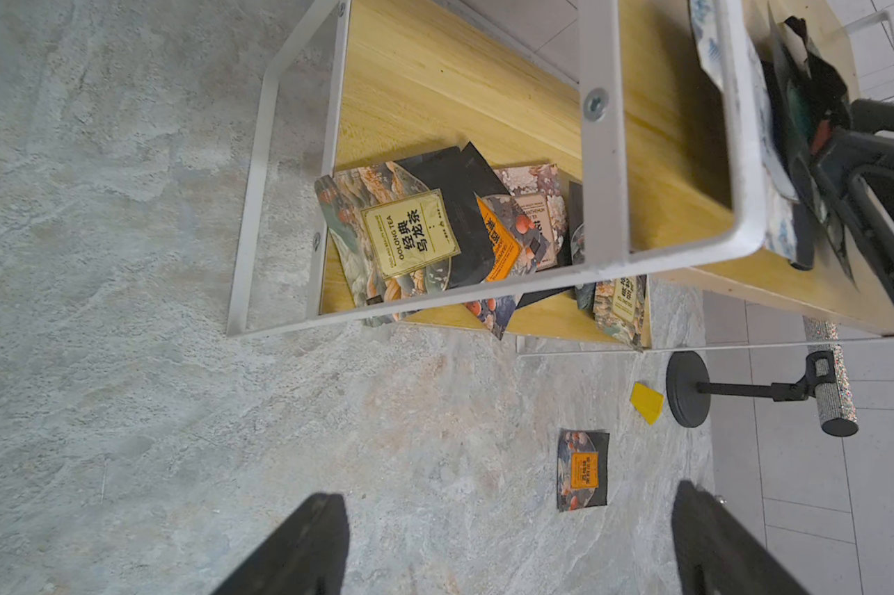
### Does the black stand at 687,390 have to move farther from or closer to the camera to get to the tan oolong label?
Closer

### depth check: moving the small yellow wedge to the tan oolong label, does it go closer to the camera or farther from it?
Closer

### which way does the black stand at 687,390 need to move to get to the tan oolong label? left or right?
Left

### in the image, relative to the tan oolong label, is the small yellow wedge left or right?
Right

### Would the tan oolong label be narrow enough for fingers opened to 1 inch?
Nope

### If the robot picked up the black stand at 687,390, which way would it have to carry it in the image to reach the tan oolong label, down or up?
Up

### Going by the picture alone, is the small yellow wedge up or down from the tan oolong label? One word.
Down

